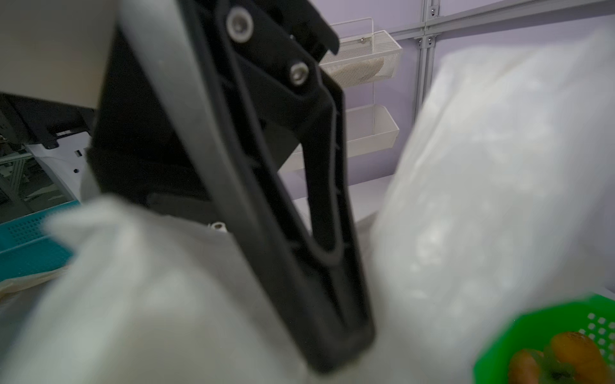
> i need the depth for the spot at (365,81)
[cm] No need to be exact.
approx. 52 cm
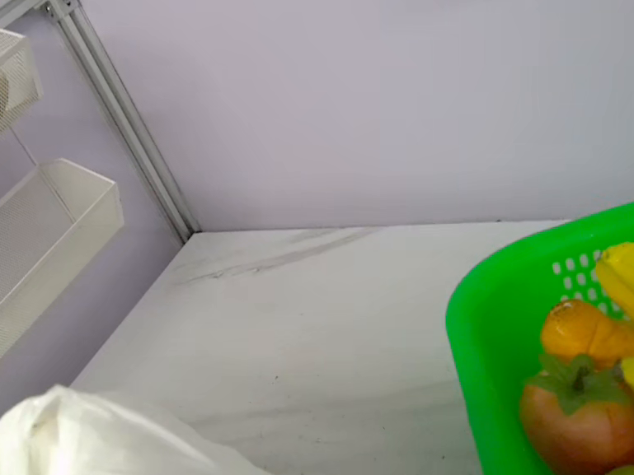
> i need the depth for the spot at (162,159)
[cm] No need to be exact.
approx. 82 cm
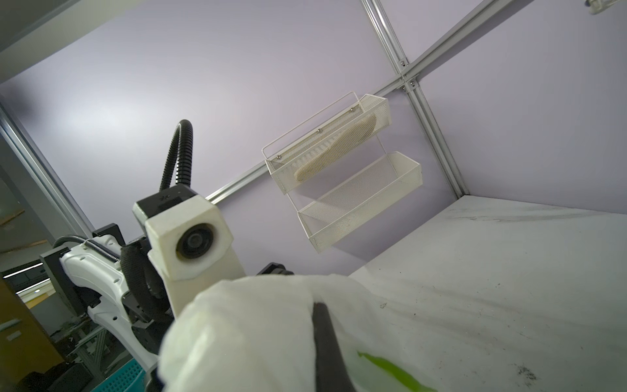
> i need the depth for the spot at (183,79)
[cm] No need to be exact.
approx. 62 cm
